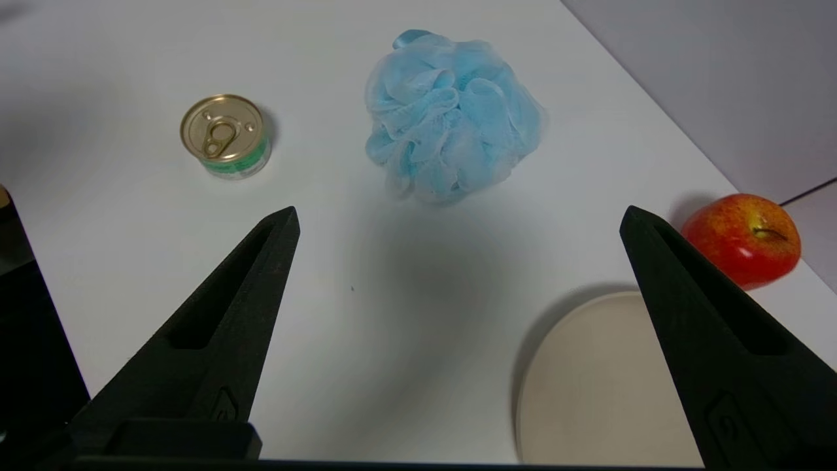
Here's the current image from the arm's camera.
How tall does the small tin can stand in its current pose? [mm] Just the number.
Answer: 44
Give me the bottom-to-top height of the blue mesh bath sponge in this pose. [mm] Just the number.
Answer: 120
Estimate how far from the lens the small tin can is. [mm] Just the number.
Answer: 349
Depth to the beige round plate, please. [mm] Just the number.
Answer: 349
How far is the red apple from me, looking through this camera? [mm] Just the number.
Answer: 350
